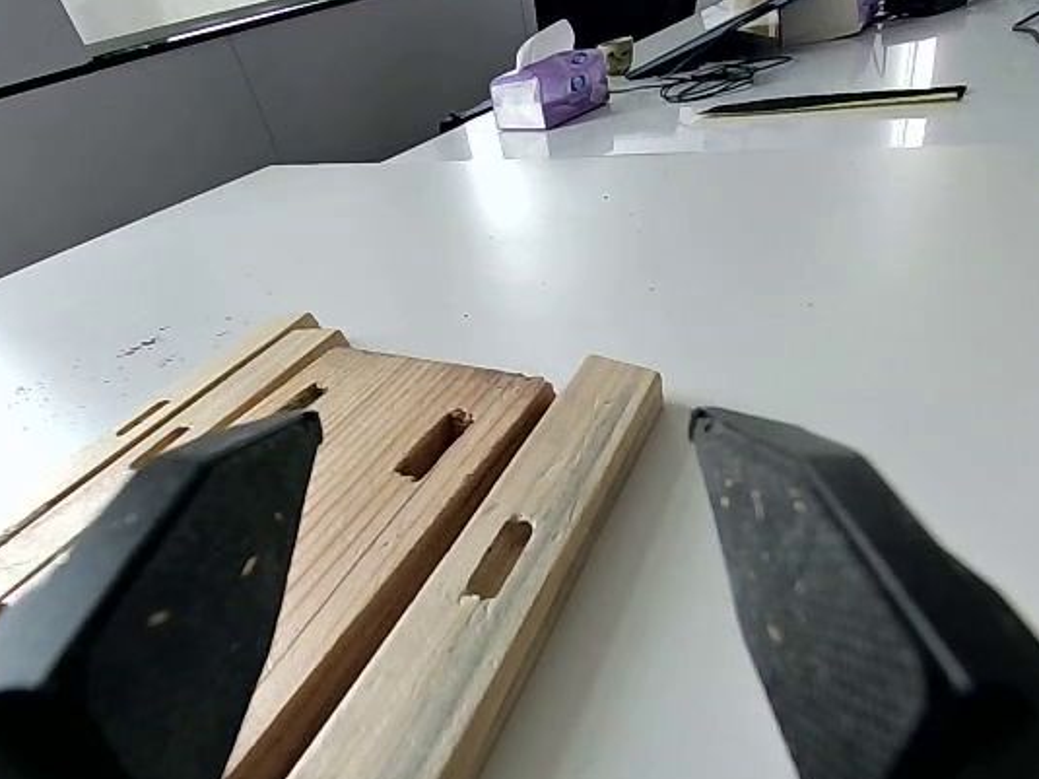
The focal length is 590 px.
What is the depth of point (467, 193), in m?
0.565
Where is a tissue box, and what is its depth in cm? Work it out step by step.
Position in the image: (560, 86)
Edges: (495, 114), (605, 70)
Span in pixels = sqrt((605 - 495)^2 + (114 - 70)^2) = 118 px
True span: about 14.5 cm
Distance from the camera = focal length * true span / span in pixels = 590 * 14.5 / 118 = 72.5 cm
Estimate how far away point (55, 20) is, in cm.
115.9
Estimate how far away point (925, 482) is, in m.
0.191
